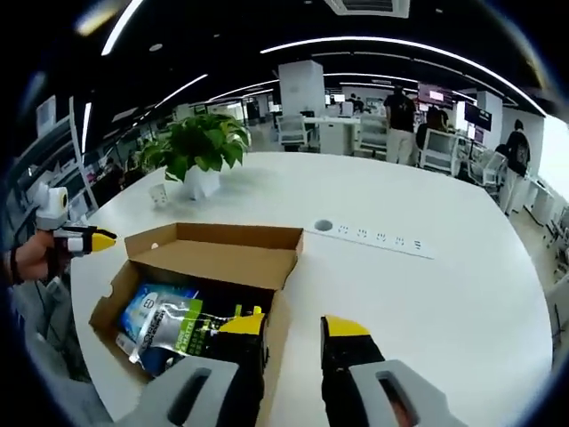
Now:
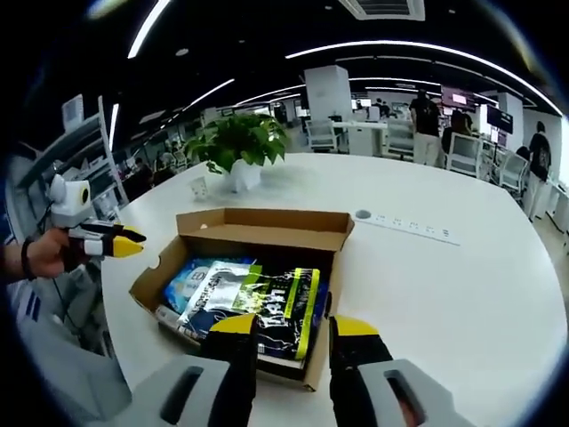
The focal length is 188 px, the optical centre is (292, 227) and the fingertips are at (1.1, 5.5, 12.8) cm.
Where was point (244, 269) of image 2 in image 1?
[186, 304]
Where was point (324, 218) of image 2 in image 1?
[276, 234]
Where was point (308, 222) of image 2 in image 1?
[259, 239]
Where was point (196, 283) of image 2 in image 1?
[147, 312]
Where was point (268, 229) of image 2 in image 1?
[217, 249]
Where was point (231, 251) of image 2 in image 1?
[178, 277]
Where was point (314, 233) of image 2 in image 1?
[264, 251]
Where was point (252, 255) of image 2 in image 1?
[195, 286]
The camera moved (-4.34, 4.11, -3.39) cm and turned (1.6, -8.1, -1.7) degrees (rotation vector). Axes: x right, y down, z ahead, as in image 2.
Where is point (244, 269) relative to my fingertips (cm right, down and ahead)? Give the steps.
Same point in image 1: (186, 304)
Lens distortion: too large to triangulate
Depth ≈ 24.7 cm
Right of the camera ≈ -6.5 cm
Down from the camera ≈ 5.7 cm
Offset = (right, down, depth) - fingertips = (-6.5, 5.7, 24.7) - (1.1, 5.5, 12.8) = (-7.6, 0.2, 11.9) cm
Is that point where the fingertips would close? no
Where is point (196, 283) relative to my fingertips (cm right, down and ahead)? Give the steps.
Same point in image 1: (147, 312)
Lens distortion: too large to triangulate
Depth ≈ 26.8 cm
Right of the camera ≈ -15.6 cm
Down from the camera ≈ 9.0 cm
Offset = (right, down, depth) - fingertips = (-15.6, 9.0, 26.8) - (1.1, 5.5, 12.8) = (-16.7, 3.5, 14.0) cm
Is that point where the fingertips would close? no
